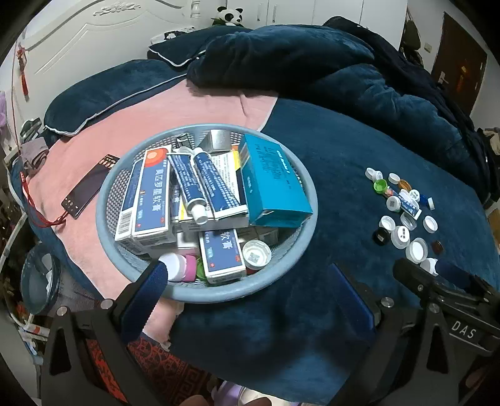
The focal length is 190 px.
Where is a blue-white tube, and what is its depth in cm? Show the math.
Location: (195, 200)
Edges: (181, 190), (200, 184)
Span in the image = sqrt((200 - 181)^2 + (190 - 184)^2) = 20 px
Physical span: about 1.8 cm
Depth = focal length * physical span / span in the image = 190 * 1.8 / 20 = 17.1 cm
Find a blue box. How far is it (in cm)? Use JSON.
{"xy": [277, 200], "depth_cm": 17.5}
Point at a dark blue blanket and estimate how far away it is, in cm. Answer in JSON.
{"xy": [323, 66], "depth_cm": 47.9}
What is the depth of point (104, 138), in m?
0.36
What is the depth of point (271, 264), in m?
0.17
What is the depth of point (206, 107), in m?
0.51
